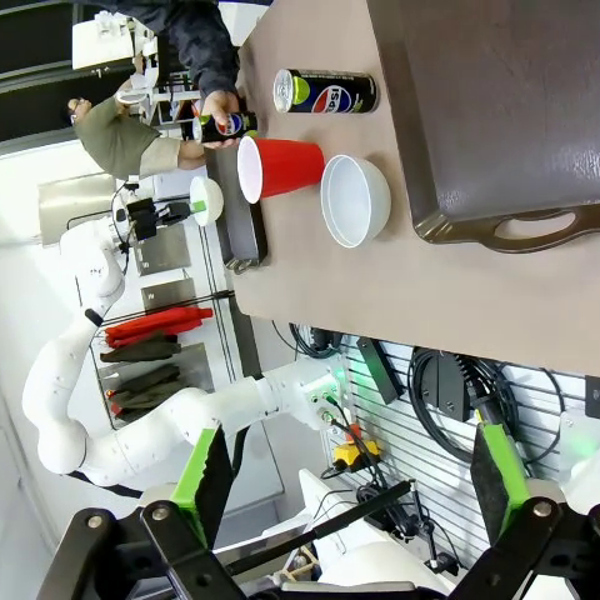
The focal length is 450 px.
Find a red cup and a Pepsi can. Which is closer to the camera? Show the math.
Red cup: pixel (283, 168), depth ≈ 60.6 cm
Pepsi can: pixel (328, 90), depth ≈ 46.1 cm
Compare the depths: 46.1 < 60.6
Closer to the camera: Pepsi can
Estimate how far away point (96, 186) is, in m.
3.452
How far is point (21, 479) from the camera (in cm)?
299.9
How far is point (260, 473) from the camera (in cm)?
450.6
